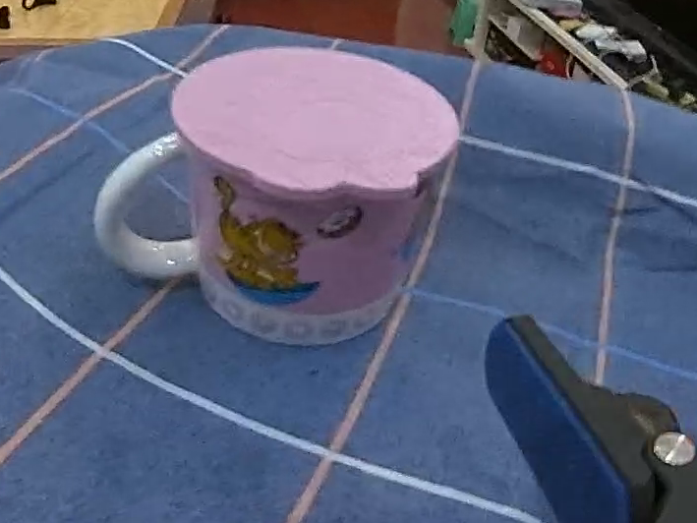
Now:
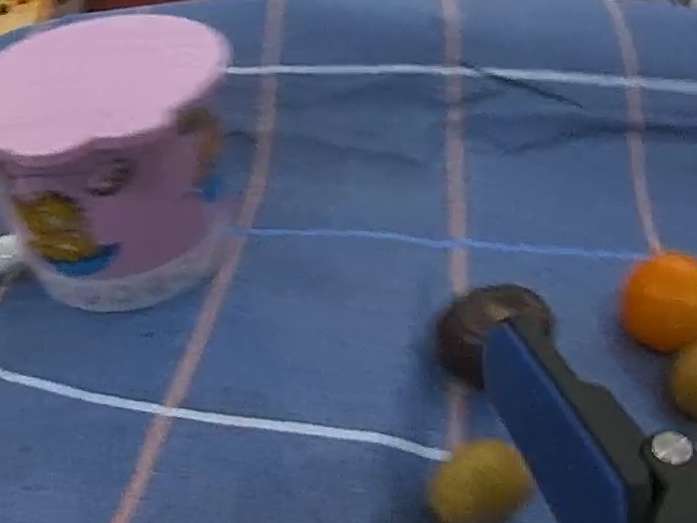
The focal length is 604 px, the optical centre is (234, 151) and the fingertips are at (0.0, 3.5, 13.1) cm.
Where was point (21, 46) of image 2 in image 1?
[236, 57]
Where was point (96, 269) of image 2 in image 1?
[286, 302]
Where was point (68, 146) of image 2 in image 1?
[317, 186]
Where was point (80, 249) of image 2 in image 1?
[277, 279]
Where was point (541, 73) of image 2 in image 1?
[696, 201]
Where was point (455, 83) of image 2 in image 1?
[622, 193]
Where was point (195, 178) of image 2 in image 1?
[404, 237]
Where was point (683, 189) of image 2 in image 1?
out of view
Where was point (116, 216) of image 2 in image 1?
[327, 257]
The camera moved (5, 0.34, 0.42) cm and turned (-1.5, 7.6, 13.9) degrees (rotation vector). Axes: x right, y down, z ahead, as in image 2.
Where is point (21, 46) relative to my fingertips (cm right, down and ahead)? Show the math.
Match in image 1: (236, 57)
Lens distortion: too large to triangulate
Depth ≈ 23.2 cm
Right of the camera ≈ -8.6 cm
Down from the camera ≈ -4.2 cm
From the fingertips = (right, down, depth) - fingertips = (-8.6, -4.2, 23.2) - (0.0, 3.5, 13.1) = (-8.6, -7.7, 10.1) cm
Between the fingers? no
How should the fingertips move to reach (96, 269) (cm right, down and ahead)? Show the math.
Match in image 1: (286, 302)
Lens distortion: small
Corrected for the turn = (286, 302) rotated by (1.5, -7.6, -13.9) degrees = (239, 277)
Shift in x = 239 - 96 = 143 px
Pixels from centre = 239 - 234 = 5 px
Depth = (focal length * move right - pixels from centre * move ahead) / shift = (604 * 5 - 5 * 0.42) / 143 = (3020 - 2.1) / 143 = 3017.9 / 143 = 21.1 cm
Right of the camera ≈ -4.9 cm
Down from the camera ≈ 4.3 cm
From the fingertips = (right, down, depth) - fingertips = (-4.9, 4.3, 21.1) - (0.0, 3.5, 13.1) = (-4.9, 0.8, 8.0) cm
Between the fingers? no
